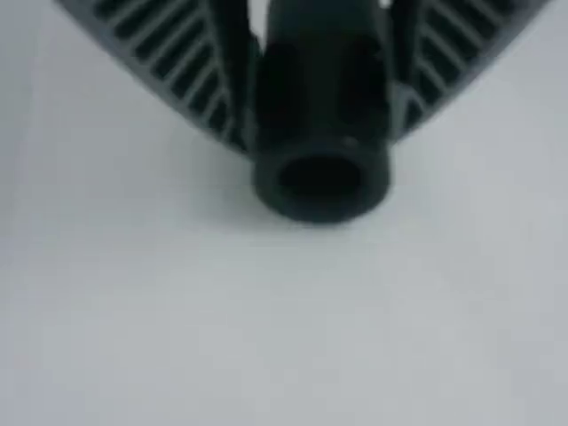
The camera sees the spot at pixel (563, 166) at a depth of 4.8 in.
